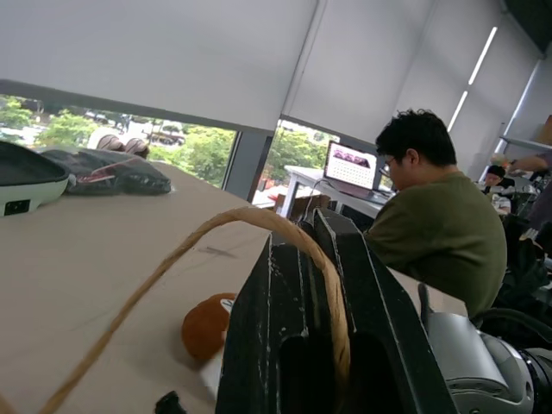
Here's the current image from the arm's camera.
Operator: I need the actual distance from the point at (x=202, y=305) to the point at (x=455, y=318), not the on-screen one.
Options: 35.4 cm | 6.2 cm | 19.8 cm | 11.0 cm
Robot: 19.8 cm
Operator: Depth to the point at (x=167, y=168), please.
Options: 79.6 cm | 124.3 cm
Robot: 79.6 cm
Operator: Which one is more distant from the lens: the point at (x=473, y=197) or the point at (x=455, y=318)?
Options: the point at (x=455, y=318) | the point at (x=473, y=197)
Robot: the point at (x=473, y=197)
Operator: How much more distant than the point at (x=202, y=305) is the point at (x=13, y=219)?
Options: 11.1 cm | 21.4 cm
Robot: 11.1 cm
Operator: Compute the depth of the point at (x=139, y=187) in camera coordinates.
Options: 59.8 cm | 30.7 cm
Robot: 59.8 cm
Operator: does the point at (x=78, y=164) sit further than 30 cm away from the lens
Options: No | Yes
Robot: Yes
